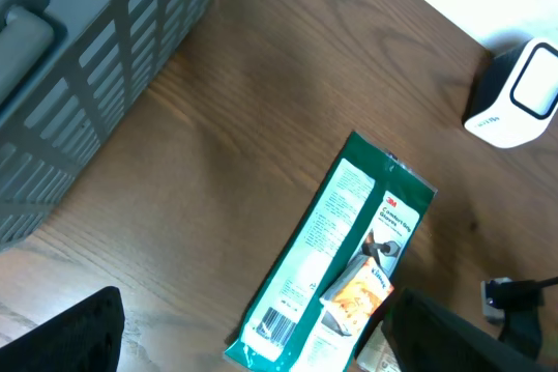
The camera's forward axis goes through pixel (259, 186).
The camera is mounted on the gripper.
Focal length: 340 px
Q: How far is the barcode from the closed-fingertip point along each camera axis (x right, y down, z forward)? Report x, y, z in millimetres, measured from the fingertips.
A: (16, 120, 265)
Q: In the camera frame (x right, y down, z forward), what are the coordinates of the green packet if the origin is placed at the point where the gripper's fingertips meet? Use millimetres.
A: (142, -20, 321)
